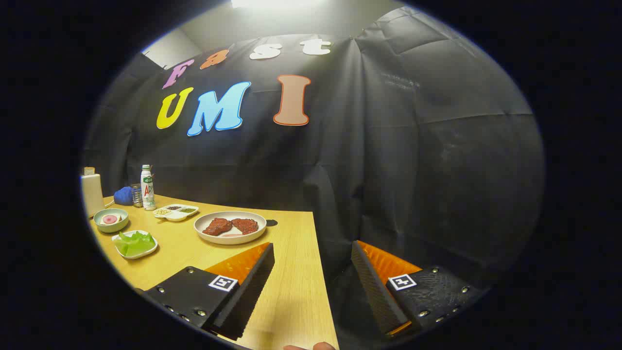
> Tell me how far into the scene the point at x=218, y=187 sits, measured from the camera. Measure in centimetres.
56.1cm
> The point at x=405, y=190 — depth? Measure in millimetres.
516mm
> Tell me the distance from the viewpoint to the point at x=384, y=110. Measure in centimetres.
53.2cm
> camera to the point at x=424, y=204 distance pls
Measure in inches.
18.3in
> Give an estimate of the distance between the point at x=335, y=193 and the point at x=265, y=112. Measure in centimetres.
46.2cm
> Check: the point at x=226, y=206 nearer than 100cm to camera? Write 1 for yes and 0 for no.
1
